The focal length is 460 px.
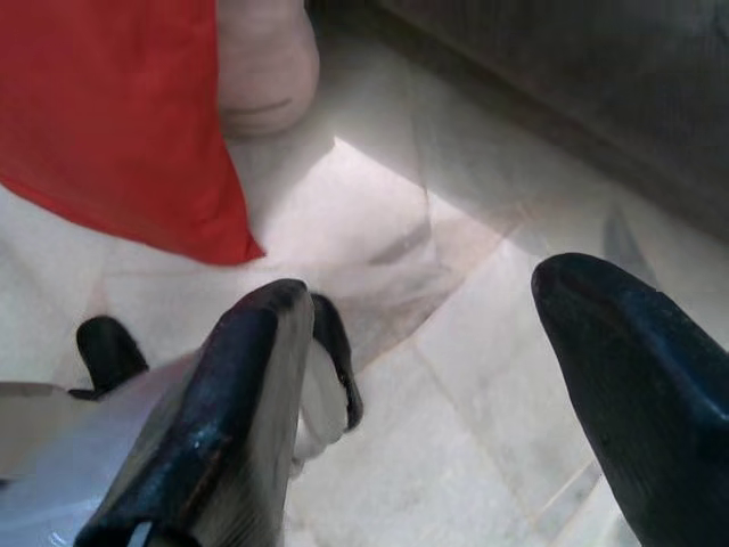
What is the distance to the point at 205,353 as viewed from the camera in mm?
67

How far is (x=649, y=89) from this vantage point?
0.280 meters

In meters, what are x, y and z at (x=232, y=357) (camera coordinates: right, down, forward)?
(-0.018, 0.013, 0.064)

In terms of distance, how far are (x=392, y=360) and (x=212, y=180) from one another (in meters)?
0.332

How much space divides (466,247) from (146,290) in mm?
436

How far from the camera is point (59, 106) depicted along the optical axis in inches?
11.96

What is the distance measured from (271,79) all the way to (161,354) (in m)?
0.404

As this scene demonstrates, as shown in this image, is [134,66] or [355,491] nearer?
[134,66]

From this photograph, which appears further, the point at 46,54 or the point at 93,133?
the point at 93,133

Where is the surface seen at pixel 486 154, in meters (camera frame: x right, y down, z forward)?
(0.164, -0.151, 0.614)

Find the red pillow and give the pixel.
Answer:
(108, 114)

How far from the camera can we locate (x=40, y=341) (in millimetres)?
632

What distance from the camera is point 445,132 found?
2.002ft

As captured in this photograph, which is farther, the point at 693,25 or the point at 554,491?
the point at 554,491

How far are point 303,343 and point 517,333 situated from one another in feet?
1.914

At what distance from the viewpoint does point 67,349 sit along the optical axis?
2.078 feet

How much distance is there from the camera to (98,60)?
271 millimetres

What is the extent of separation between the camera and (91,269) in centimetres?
61.9
